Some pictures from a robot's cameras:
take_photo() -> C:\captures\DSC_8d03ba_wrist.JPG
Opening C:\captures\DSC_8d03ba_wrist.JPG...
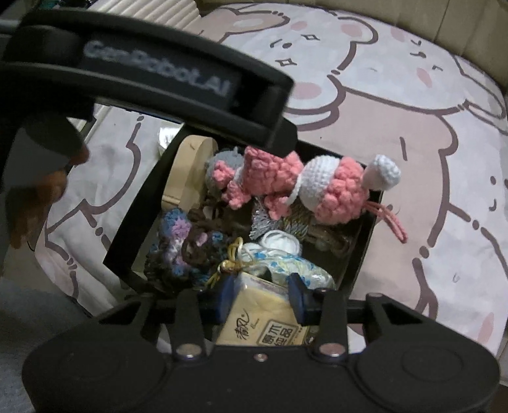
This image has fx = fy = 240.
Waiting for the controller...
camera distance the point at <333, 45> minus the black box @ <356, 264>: 7.3 in
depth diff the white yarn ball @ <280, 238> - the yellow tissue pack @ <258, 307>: 2.4 in
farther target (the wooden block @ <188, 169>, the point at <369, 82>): the point at <369, 82>
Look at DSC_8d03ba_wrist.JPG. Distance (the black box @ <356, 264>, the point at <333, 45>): 15.2 in
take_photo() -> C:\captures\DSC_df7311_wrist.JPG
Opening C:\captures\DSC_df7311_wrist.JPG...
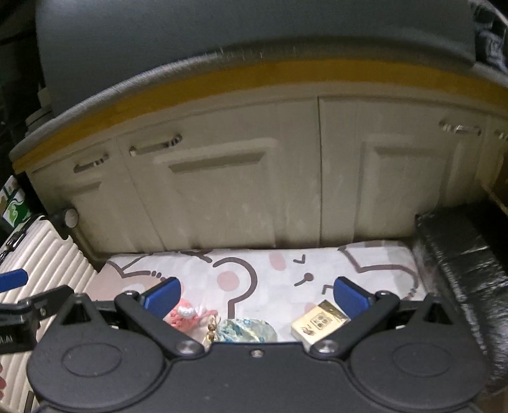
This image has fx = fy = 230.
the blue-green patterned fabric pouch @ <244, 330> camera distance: 12.5 in
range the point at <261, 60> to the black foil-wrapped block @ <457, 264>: 16.4 in
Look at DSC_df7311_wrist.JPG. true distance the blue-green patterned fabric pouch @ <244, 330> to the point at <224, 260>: 7.3 in
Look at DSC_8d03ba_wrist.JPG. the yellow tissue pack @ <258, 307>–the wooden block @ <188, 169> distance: 5.6 in
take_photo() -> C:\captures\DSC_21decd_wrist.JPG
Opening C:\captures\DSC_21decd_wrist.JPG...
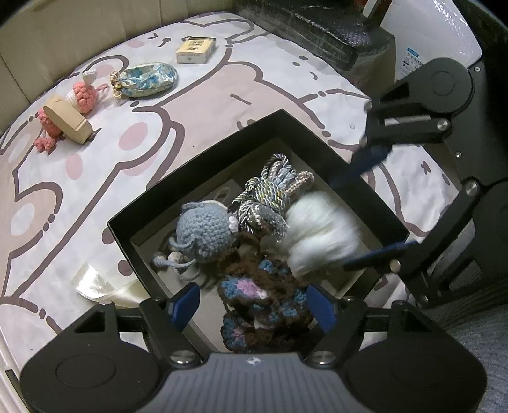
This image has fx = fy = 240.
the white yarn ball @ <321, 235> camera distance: 6.9 in
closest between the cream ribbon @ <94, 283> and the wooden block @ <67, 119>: the cream ribbon
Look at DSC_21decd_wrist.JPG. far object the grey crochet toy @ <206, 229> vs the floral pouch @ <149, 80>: the floral pouch
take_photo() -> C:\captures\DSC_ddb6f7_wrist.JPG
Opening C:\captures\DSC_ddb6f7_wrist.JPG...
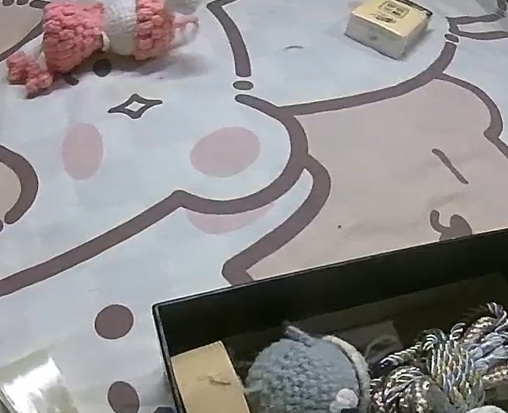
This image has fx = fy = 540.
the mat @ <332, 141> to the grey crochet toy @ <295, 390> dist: 8.1 in
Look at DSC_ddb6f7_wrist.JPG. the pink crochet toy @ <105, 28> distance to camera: 15.0 in
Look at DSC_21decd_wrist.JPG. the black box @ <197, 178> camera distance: 8.4 in
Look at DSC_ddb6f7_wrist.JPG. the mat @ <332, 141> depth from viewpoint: 14.5 in
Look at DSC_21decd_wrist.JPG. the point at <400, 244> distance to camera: 4.5 in
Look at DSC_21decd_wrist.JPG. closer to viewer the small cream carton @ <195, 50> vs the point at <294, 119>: the point at <294, 119>
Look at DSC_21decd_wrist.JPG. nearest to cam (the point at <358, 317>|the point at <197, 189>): the point at <358, 317>
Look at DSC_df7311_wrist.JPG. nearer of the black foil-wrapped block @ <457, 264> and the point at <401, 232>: the black foil-wrapped block @ <457, 264>
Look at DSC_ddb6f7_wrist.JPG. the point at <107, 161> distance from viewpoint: 13.4 in
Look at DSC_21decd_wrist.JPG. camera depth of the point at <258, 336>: 5.6 in
